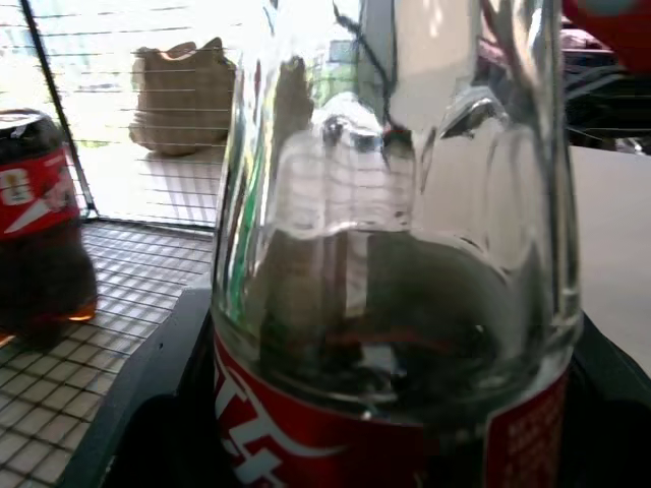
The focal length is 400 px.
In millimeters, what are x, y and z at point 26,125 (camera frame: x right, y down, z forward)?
(-123, -49, 165)

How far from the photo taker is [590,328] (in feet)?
0.235

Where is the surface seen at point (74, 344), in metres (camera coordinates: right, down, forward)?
(-0.133, 0.053, 0.212)

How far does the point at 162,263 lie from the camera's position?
0.289 metres

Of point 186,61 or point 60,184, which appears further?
point 186,61

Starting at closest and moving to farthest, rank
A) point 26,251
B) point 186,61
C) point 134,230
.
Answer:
point 26,251 → point 134,230 → point 186,61

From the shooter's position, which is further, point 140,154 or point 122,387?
point 140,154

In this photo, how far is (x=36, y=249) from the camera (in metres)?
0.178

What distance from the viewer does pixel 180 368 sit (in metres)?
0.061

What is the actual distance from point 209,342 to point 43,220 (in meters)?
0.151

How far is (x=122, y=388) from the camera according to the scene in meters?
0.061

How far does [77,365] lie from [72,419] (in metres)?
0.034

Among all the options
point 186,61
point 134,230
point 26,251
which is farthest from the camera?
point 186,61

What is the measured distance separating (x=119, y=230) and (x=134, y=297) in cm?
11.1

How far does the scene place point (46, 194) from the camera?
17.3 cm

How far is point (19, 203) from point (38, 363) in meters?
0.085

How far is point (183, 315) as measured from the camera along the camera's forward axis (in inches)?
2.85

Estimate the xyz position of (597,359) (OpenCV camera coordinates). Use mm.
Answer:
(45, 19, 65)

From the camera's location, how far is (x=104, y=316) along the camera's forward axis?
23.4 cm

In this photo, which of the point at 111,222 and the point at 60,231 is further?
the point at 111,222

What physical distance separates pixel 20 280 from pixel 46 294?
13mm

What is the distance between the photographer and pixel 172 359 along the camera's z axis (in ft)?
0.208
